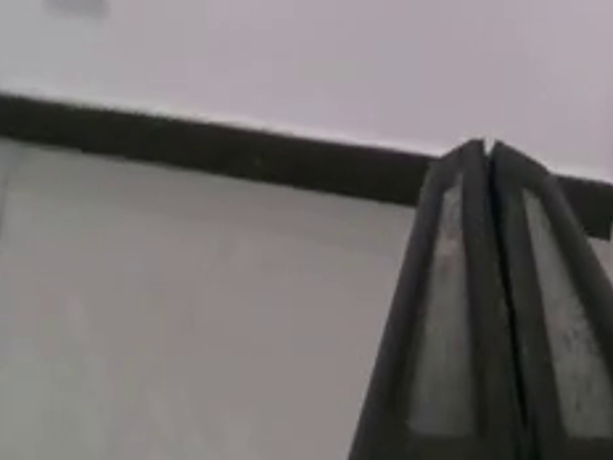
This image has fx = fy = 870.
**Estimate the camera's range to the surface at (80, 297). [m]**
0.76 meters from the camera.

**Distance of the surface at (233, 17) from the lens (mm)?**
I'd say 727 millimeters.

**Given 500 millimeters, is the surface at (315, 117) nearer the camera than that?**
no

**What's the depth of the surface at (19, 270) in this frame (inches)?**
The surface at (19, 270) sits about 31 inches away.

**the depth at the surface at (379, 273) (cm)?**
Looks like 74 centimeters.

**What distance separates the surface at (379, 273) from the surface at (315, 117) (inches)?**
6 inches

